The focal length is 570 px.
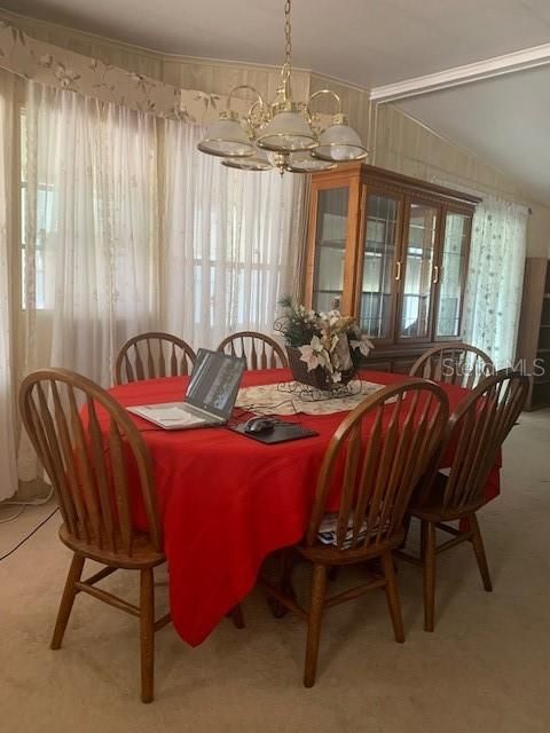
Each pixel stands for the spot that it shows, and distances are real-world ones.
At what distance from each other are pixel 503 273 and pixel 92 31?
423 cm

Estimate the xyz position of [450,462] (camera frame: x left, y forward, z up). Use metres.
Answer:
(-0.66, 2.12, -0.36)

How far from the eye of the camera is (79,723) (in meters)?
1.54

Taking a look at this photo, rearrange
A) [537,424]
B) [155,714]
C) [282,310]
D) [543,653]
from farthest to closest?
[537,424] → [282,310] → [543,653] → [155,714]

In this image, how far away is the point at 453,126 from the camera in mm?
4316

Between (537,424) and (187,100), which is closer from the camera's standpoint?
(187,100)

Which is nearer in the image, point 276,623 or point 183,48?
point 276,623

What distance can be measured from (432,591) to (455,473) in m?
0.44

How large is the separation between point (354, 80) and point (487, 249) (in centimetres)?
234

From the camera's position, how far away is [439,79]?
11.2 feet

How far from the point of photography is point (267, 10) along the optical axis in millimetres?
2619

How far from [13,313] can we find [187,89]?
152 centimetres

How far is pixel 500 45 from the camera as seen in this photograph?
2959 millimetres

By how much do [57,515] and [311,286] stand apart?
2040mm

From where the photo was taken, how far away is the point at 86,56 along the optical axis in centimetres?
277

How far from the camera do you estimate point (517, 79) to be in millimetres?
3424

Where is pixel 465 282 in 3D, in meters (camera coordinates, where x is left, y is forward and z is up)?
(-1.54, 4.61, 0.68)

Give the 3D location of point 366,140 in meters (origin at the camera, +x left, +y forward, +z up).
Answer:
(-0.63, 3.93, 1.56)

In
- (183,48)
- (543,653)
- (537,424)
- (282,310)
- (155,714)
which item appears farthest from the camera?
(537,424)

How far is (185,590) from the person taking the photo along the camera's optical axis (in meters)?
1.58

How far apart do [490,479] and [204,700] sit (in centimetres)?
139

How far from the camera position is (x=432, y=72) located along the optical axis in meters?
3.40
